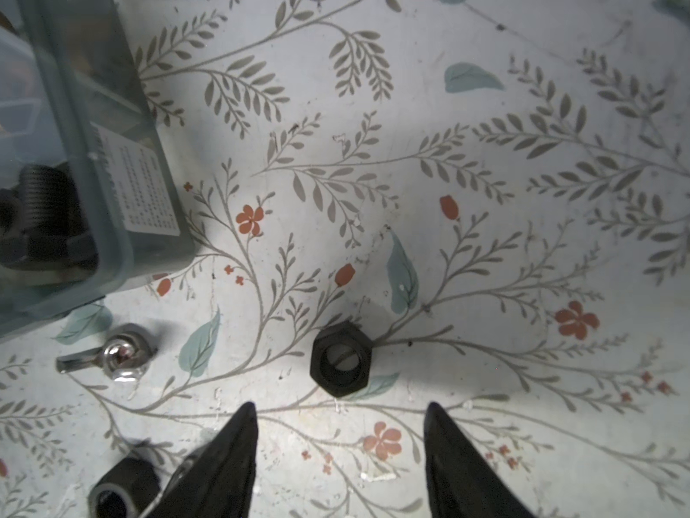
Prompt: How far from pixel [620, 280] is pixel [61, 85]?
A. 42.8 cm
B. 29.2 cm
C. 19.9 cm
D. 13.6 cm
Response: C.

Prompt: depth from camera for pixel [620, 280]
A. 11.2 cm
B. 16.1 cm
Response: A.

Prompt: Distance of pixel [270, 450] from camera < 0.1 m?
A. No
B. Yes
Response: A.

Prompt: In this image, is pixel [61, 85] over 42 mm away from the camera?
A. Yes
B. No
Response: A.

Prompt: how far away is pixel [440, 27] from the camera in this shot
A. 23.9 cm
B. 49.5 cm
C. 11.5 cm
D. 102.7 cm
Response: C.

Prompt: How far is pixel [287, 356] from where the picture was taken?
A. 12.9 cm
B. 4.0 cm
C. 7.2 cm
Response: A.

